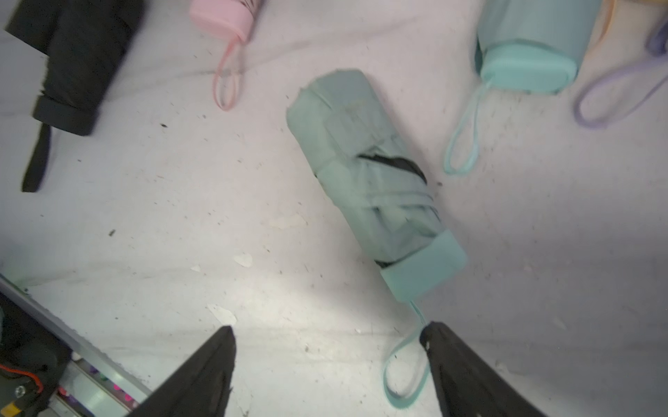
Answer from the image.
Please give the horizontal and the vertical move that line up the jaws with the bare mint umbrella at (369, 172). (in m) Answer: Adjust 0.025 m to the right and 0.035 m up.
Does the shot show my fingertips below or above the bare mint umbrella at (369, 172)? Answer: The fingertips appear below the bare mint umbrella at (369, 172) in the shot.
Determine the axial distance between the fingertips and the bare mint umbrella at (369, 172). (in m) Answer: 0.089 m from the fingertips.
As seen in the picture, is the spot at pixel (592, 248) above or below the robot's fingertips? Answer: In the picture, the spot at pixel (592, 248) is above the robot's fingertips.
